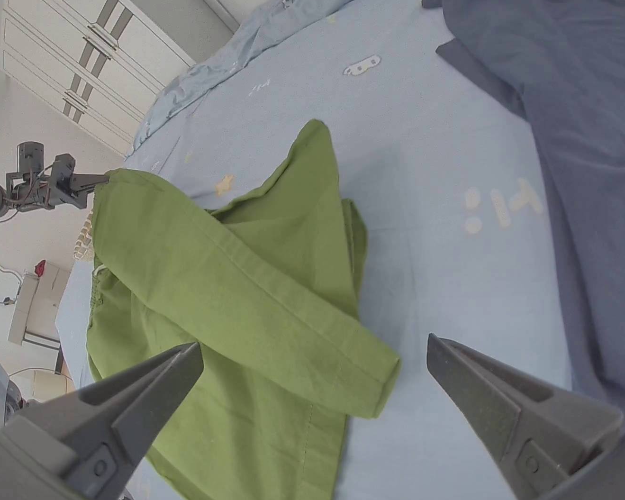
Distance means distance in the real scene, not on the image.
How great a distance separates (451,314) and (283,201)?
149 millimetres

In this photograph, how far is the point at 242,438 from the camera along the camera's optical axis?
14.7 cm

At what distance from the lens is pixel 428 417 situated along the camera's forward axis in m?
0.109

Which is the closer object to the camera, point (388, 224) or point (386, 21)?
point (388, 224)

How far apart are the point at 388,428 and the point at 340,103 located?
0.296m

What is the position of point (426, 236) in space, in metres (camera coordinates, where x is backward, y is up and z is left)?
(-0.147, 0.008, -0.072)

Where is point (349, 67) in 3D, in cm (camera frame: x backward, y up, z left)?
(-27.2, 24.1, -5.1)

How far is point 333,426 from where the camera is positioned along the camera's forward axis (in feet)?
0.419

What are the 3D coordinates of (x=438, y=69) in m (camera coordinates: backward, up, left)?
(-0.192, 0.178, -0.129)

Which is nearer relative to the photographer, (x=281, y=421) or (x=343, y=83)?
(x=281, y=421)

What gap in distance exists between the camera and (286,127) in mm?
286

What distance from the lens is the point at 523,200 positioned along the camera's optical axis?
0.119m

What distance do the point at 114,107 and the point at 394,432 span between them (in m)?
2.289

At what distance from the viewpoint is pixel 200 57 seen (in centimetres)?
105.8

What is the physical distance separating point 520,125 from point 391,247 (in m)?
0.134

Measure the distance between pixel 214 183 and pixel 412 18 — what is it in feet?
1.246

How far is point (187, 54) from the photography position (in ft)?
3.258

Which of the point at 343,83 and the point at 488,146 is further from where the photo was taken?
the point at 343,83

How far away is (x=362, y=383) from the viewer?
10.8cm

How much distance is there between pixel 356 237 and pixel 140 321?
0.961ft

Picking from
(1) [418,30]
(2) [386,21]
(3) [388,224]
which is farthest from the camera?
(2) [386,21]

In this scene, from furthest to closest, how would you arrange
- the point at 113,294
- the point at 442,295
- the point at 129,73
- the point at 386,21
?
the point at 129,73 → the point at 113,294 → the point at 386,21 → the point at 442,295

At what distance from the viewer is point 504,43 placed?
13.6 centimetres
